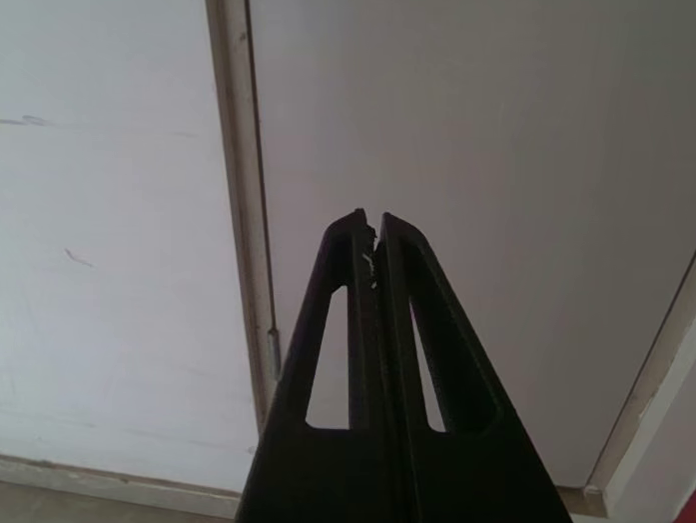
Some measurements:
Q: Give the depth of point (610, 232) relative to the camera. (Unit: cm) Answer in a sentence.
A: The camera is 75.6 centimeters from point (610, 232).
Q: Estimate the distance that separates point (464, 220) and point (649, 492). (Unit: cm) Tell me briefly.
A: ~54.5 centimeters
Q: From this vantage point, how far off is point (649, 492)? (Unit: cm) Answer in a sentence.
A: That's 98.7 centimeters.
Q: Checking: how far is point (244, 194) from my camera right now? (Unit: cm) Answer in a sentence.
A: It's roughly 78.5 centimeters from the lens.
